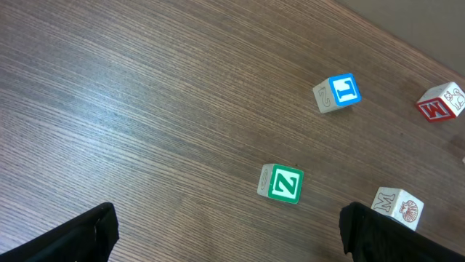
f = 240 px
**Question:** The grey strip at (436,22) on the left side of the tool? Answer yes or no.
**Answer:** No

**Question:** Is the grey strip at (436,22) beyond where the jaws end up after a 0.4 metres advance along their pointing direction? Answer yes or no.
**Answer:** No

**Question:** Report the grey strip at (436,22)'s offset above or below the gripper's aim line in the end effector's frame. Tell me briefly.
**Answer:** 0.067 metres up in the wrist view.

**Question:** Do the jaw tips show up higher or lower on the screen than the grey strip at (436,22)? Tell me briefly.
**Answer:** In the picture, the jaw tips appear lower than the grey strip at (436,22).

